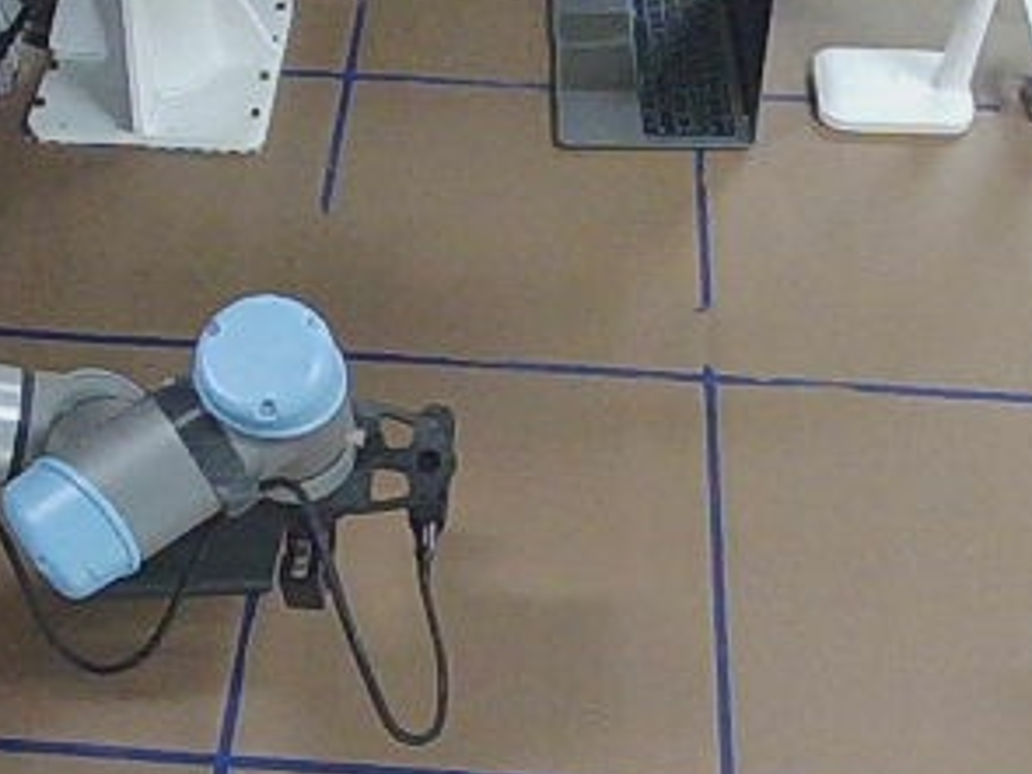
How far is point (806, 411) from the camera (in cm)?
122.0
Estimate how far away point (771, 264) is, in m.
1.320
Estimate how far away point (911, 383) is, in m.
1.231
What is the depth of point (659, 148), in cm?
141.2
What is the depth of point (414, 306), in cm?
128.9
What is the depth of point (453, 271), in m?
1.312
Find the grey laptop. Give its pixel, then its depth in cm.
(641, 54), 149.3 cm
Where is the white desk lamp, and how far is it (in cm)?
(932, 89), 144.2 cm
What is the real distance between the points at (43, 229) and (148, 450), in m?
0.755
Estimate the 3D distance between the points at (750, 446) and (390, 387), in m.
0.341
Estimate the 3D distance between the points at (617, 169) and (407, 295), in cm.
28.3
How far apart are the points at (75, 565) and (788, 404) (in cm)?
75.6
